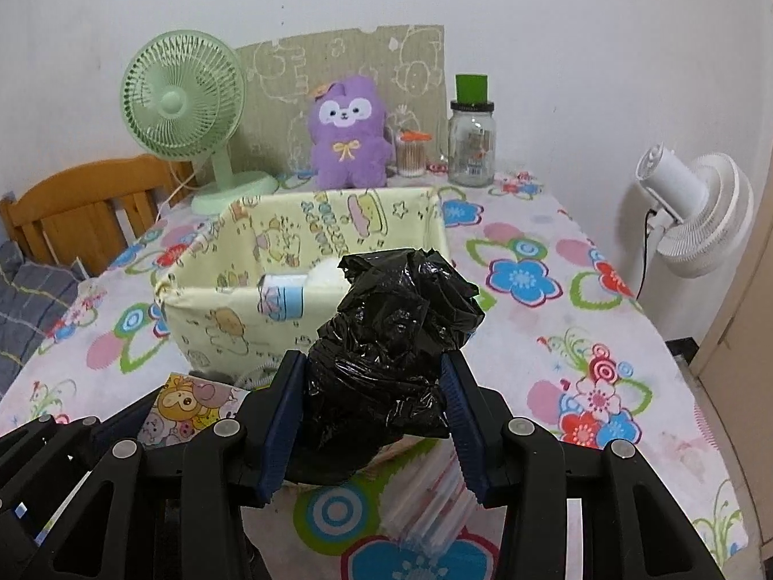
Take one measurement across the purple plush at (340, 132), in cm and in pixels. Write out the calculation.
True size ≈ 12.8 cm
Opposite edges: (310, 135), (384, 130)
Size in the image = √((384 - 310)² + (135 - 130)²) = 74 px
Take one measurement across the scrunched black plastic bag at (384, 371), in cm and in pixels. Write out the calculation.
True size ≈ 4.5 cm
Opposite edges: (310, 349), (439, 388)
Size in the image = √((439 - 310)² + (388 - 349)²) = 135 px
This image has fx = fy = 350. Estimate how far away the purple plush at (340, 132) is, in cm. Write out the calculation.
Distance from the camera = focal length · true size / size in the image = 350 · 12.8 / 74 = 60.5 cm
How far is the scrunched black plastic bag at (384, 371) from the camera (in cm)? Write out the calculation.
Distance from the camera = focal length · true size / size in the image = 350 · 4.5 / 135 = 11.7 cm
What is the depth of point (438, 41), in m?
0.56
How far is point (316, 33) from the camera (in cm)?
56.1
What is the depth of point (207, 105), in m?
0.45
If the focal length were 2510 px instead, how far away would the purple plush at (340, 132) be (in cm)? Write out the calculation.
Distance from the camera = focal length · true size / size in the image = 2510 · 12.8 / 74 = 434.2 cm
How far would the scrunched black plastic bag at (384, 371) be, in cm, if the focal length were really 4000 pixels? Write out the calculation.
Distance from the camera = focal length · true size / size in the image = 4000 · 4.5 / 135 = 133.3 cm
